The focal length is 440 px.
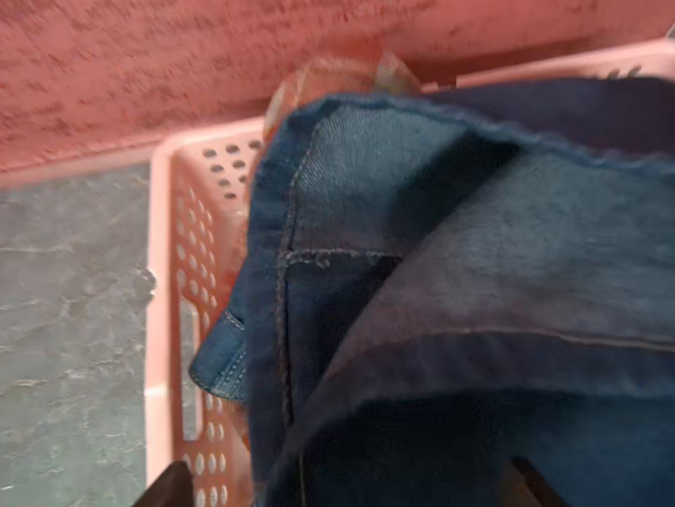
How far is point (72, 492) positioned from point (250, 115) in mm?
283

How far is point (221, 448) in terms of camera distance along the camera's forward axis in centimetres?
25.2

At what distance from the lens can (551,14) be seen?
1.129 ft

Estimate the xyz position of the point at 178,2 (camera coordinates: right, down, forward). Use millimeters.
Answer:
(-103, -152, 279)

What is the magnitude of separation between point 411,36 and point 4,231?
35.1 cm

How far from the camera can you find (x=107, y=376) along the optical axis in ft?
0.98

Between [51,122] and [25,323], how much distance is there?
14.8 centimetres

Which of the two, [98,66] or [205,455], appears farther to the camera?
[98,66]

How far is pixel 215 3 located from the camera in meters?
0.28

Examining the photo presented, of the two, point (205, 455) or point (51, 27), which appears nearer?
point (205, 455)

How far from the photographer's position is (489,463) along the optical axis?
4.20 inches

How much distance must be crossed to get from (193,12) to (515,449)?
299 millimetres

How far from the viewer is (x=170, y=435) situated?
0.21m

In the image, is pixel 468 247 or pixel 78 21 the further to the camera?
pixel 78 21

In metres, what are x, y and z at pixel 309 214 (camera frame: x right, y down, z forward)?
(-0.009, -0.012, 0.136)

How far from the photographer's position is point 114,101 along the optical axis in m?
0.34

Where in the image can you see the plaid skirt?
[331,73]

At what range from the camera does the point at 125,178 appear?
36.1 centimetres
